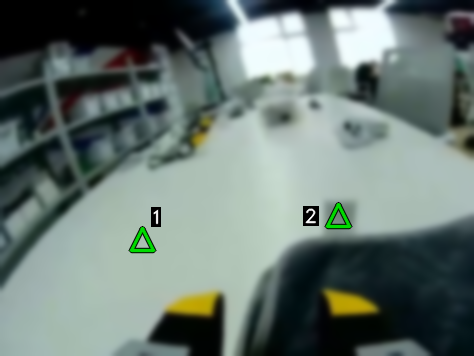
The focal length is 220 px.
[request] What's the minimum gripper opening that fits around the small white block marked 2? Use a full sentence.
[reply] The width across the small white block marked 2 works out to 2.8cm.
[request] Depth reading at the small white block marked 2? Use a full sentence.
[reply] The distance from the camera to the small white block marked 2 is 17.6cm.
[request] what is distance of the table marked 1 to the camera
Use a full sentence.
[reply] The range from the camera to the table marked 1 is 29.2cm.
